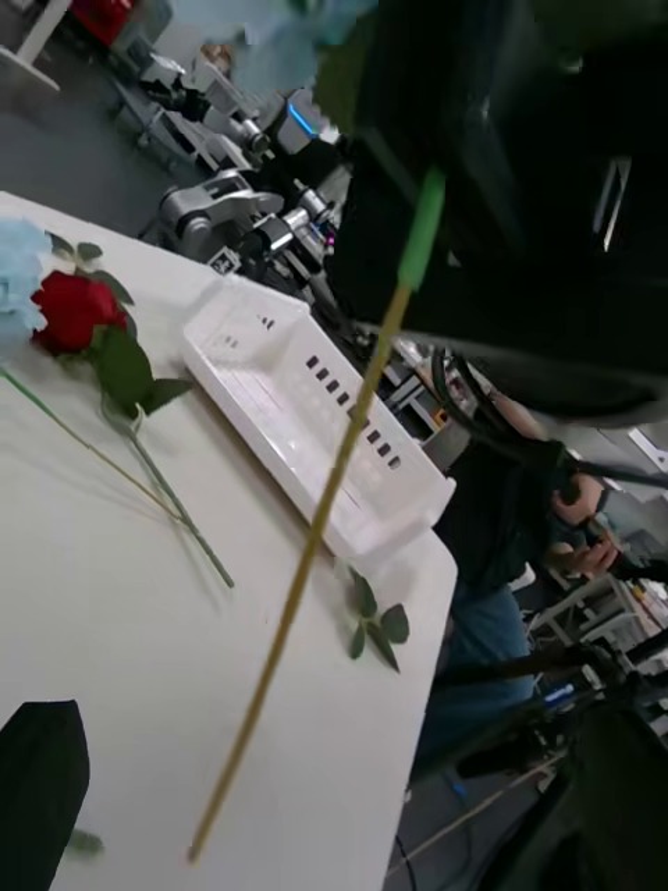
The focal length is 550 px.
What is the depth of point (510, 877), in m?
1.229
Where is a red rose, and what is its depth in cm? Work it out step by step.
Position in the image: (71, 309)
Edge pixels: (80, 276), (80, 351)
Span in the image = 351 − 276 = 75 px
Physical span ≈ 6.2 cm
Distance from the camera = focal length × physical span / span in the image = 550 × 6.2 / 75 = 45.5 cm
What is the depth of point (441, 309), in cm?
13.6
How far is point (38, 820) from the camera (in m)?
0.086
